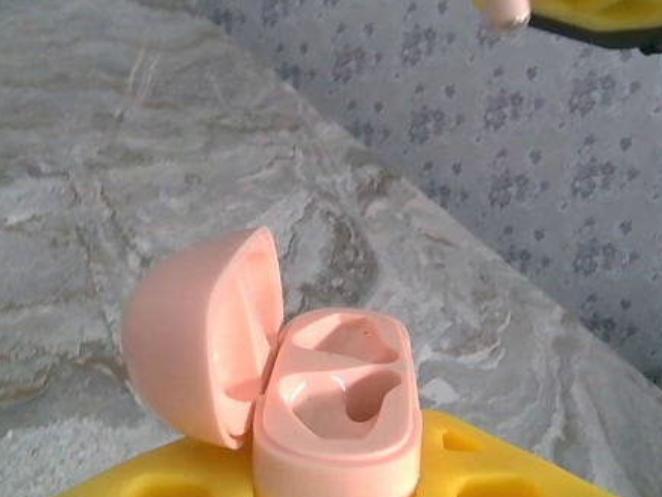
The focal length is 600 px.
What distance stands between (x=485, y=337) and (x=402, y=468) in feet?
1.46

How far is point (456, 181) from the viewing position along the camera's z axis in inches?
26.38

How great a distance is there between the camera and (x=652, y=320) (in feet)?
2.05

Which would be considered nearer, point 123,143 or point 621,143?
point 123,143

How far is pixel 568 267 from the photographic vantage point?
646 millimetres

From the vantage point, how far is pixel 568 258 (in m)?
0.64

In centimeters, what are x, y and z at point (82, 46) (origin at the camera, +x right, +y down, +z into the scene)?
(-21.0, -17.1, 48.9)

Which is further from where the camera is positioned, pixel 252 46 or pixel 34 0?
pixel 252 46

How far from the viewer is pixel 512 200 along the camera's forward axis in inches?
25.52

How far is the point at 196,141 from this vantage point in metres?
0.48

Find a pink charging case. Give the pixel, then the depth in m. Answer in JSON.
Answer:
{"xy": [337, 417], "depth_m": 0.074}

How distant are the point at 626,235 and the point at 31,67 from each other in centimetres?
56.5

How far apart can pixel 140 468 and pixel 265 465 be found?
0.02 metres

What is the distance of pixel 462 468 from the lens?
72mm

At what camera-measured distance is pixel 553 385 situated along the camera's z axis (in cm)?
49.3

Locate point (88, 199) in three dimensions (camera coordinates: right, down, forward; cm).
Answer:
(-15.5, -3.1, 37.3)

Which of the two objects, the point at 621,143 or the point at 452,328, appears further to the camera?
the point at 621,143

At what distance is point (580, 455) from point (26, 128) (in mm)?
458
